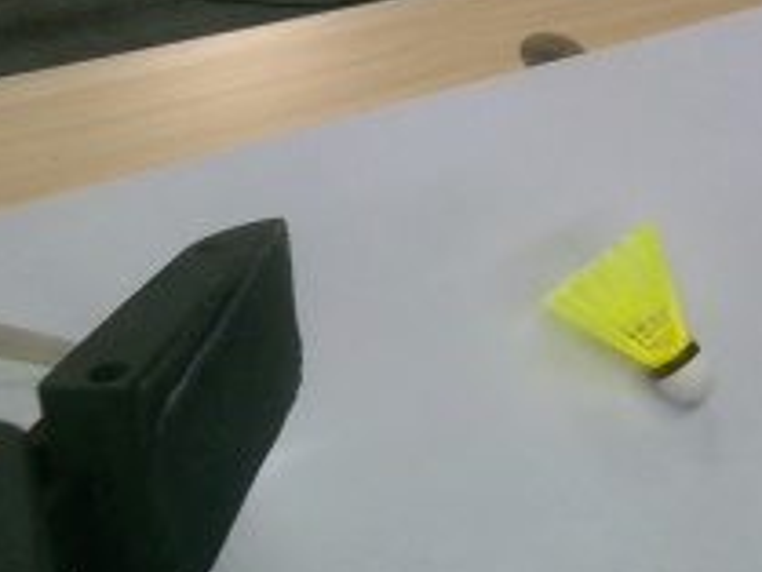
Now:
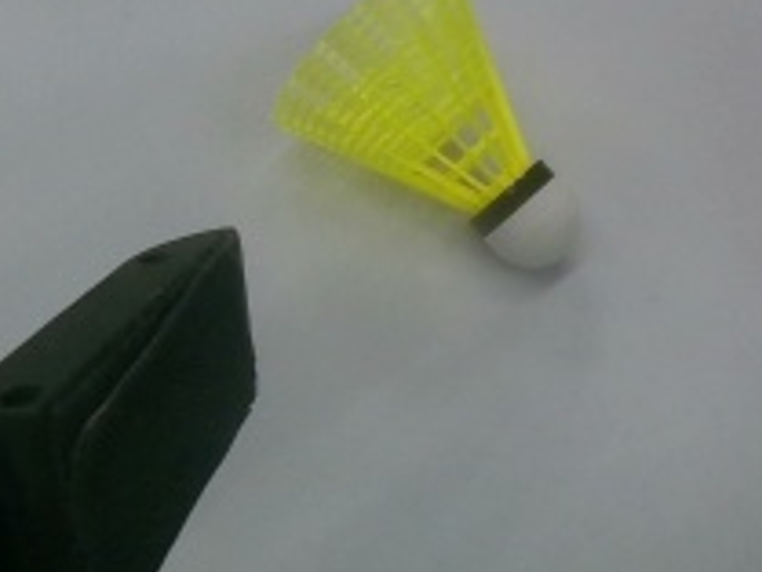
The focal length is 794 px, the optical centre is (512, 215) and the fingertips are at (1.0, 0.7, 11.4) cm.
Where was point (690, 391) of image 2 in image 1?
out of view
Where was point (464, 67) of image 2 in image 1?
[656, 286]
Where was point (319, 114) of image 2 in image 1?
[577, 308]
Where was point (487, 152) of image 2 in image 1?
[664, 334]
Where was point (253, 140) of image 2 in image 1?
[519, 310]
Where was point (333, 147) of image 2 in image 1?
[580, 325]
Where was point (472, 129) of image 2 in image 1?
[657, 319]
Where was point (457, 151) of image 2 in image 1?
[647, 331]
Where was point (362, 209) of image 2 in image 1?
[582, 357]
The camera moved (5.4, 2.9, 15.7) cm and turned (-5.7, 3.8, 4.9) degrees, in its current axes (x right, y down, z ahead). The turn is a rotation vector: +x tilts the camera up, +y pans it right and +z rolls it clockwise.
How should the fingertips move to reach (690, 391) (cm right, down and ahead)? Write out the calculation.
In image 1: out of view, so can't triangulate
Depth by eye ≈ 21.5 cm
Right of the camera = (x - centre x) * depth / focal length = (690 - 512) * 21.5 / 794 = 4.8 cm
Down from the camera = (y - centre y) * depth / focal length = (391 - 215) * 21.5 / 794 = 4.8 cm
Offset = (right, down, depth) - fingertips = (4.8, 4.8, 21.5) - (1.0, 0.7, 11.4) = (3.8, 4.1, 10.1) cm
Would the fingertips close on that exact spot? no
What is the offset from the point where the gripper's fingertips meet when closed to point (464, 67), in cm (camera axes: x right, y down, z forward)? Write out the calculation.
In image 1: (656, 286)
Lens distortion: small
Without the rotation = (656, 286) rotated by (5.7, -3.8, -4.9) degrees = (604, 196)
Shift in x = 604 - 464 = 140 px
Pixels from centre = 604 - 512 = 92 px
Depth = (focal length * move right - pixels from centre * move ahead) / shift = (794 * 5.4 - 92 * 15.7) / 140 = (4287.6 - 1444.4) / 140 = 2843.2 / 140 = 20.3 cm
Right of the camera = (x - centre x) * depth / focal length = (464 - 512) * 20.3 / 794 = -1.2 cm
Down from the camera = (y - centre y) * depth / focal length = (67 - 215) * 20.3 / 794 = -3.8 cm
Offset = (right, down, depth) - fingertips = (-1.2, -3.8, 20.3) - (1.0, 0.7, 11.4) = (-2.2, -4.5, 8.9) cm
Would the fingertips close on that exact spot? no
